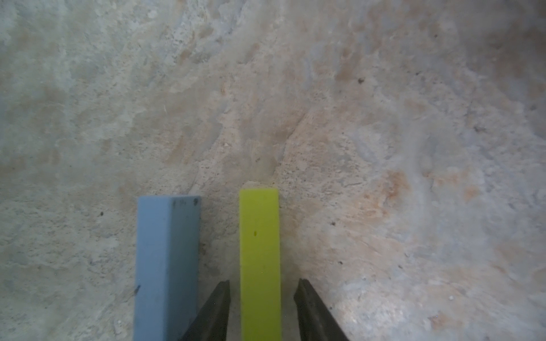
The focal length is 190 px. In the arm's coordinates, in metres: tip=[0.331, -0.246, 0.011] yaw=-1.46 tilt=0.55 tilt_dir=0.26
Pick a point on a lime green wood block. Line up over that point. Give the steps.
Lime green wood block: at (259, 251)
Spot straight below the gripper: (261, 292)
Offset right in the image ≈ 0.002 m
Offset up in the image ≈ 0.026 m
Image right, in the arm's axes = (cos(yaw), sin(yaw)) = (cos(-1.46), sin(-1.46)) = (0.111, -0.994)
Image up, in the arm's axes = (-sin(yaw), cos(yaw)) = (0.994, 0.111)
Move = offset right × image right + offset up × image up = 0.002 × (0.111, -0.994) + 0.026 × (0.994, 0.111) = (0.026, 0.001) m
Target = tip + move = (0.331, -0.246) + (0.026, 0.001) = (0.357, -0.245) m
Distance to move = √(0.026² + 0.001²) = 0.026 m
Lined up to begin with (within 0.02 m)? 0.026 ≥ 0.02, so no
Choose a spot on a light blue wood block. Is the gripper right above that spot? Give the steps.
Light blue wood block: at (165, 266)
Spot straight below the gripper: (261, 292)
Offset right in the image ≈ -0.036 m
Offset up in the image ≈ 0.019 m
Image right, in the arm's axes = (cos(yaw), sin(yaw)) = (cos(-1.46), sin(-1.46)) = (0.111, -0.994)
Image up, in the arm's axes = (-sin(yaw), cos(yaw)) = (0.994, 0.111)
Move = offset right × image right + offset up × image up = -0.036 × (0.111, -0.994) + 0.019 × (0.994, 0.111) = (0.015, 0.038) m
Target = tip + move = (0.331, -0.246) + (0.015, 0.038) = (0.346, -0.208) m
Distance to move = √(0.015² + 0.038²) = 0.041 m
Lined up (within 0.02 m)? 0.041 ≥ 0.02, so no
